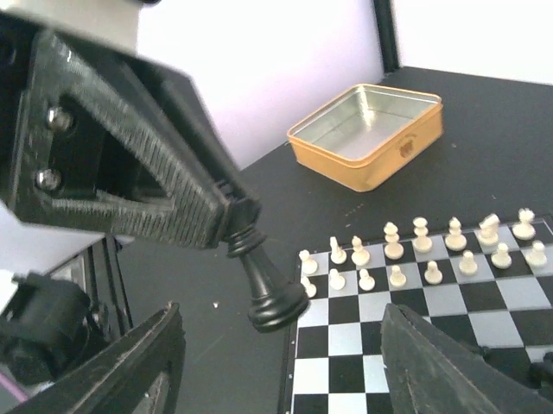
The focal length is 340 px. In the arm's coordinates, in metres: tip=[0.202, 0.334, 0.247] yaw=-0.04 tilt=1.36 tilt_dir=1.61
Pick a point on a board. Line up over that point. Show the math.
Board: pixel (498, 310)
Spot straight below the gripper: (282, 325)
Offset right in the image: about 0.121 m
Offset up in the image: about 0.119 m
Image right, in the arm's axes = (cos(yaw), sin(yaw)) = (cos(-0.04), sin(-0.04)) = (0.999, -0.040)
Image up, in the arm's axes = (-sin(yaw), cos(yaw)) = (0.040, 0.999)
Move = offset right * image right + offset up * image up = 0.121 * (0.999, -0.040) + 0.119 * (0.040, 0.999) = (0.126, 0.114) m
Target = tip + move = (0.202, 0.334) + (0.126, 0.114) = (0.328, 0.448) m
Distance to move = sqrt(0.126^2 + 0.114^2) = 0.170 m
Lined up already (within 0.02 m)? 0.170 >= 0.02, so no
